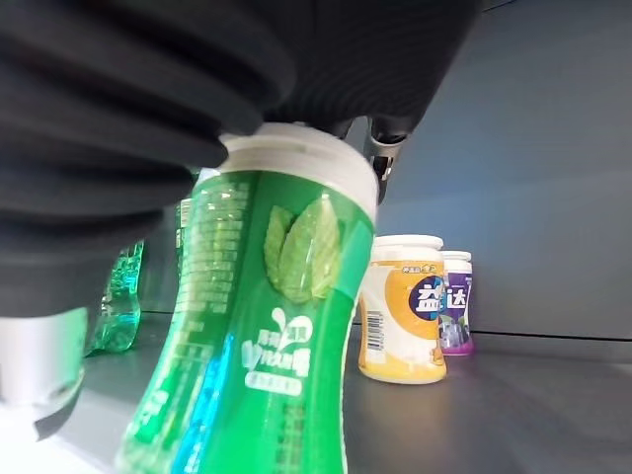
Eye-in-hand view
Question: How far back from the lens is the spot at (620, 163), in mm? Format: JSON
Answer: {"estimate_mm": 255}

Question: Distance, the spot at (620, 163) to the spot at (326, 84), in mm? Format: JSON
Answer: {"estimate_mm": 324}

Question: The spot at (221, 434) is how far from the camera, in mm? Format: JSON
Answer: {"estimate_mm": 64}

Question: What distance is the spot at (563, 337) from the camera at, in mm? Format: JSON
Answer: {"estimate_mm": 259}

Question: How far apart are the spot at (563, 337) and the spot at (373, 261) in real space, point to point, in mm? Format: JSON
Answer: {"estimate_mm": 187}

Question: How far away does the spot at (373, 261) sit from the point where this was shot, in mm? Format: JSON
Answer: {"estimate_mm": 211}

